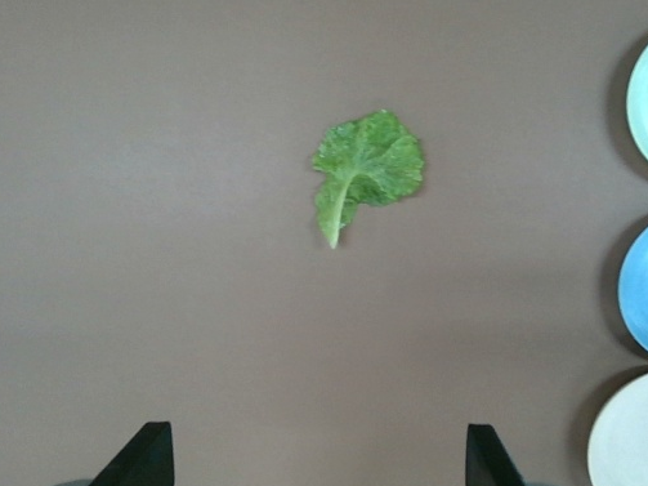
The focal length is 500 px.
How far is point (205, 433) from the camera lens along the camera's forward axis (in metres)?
0.646

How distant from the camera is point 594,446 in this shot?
0.596m

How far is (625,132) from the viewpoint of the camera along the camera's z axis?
0.589 m

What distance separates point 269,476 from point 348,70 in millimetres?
523

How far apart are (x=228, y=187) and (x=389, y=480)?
42.8 centimetres

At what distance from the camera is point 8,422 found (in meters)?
0.663

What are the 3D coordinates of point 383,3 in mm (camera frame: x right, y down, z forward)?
(71, -285, 600)

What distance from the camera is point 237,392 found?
2.100 ft

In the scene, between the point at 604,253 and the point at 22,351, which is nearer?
the point at 604,253

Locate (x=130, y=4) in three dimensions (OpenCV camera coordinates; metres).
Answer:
(-0.231, -0.285, 0.620)

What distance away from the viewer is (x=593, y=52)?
586 mm

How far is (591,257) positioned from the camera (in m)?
0.600

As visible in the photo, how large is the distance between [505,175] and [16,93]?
608 mm

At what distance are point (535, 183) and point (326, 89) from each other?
27.9 centimetres

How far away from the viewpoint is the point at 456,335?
61.7 cm

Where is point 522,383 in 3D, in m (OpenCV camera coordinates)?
(0.253, 0.179, 0.615)

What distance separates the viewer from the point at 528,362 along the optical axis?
61.3 centimetres

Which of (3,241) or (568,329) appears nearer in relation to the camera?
(568,329)

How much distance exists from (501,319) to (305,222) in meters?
0.273

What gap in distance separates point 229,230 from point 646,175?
1.693ft

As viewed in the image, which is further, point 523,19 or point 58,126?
point 58,126
